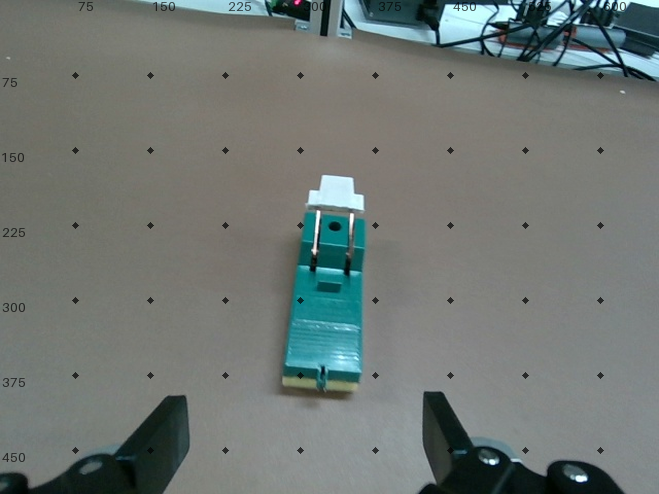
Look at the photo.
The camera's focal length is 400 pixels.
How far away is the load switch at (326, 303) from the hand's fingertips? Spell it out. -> Eight centimetres.
